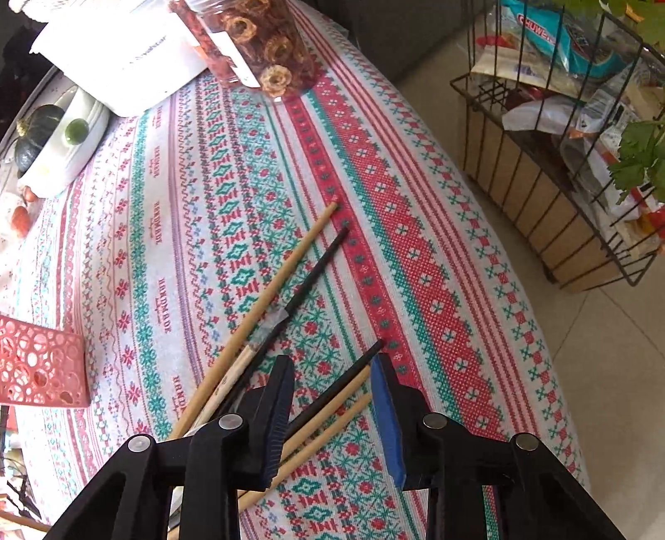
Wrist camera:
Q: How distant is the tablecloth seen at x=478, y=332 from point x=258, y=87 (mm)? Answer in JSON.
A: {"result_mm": 227}
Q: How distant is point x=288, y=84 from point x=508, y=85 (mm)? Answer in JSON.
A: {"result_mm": 235}
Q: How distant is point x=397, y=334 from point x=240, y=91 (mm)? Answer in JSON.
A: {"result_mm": 254}
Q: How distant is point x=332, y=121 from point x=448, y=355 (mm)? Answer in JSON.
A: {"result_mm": 172}
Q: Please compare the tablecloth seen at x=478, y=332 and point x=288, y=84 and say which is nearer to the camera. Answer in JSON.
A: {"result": "tablecloth seen at x=478, y=332"}
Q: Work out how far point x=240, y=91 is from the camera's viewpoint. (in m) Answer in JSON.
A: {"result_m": 0.239}
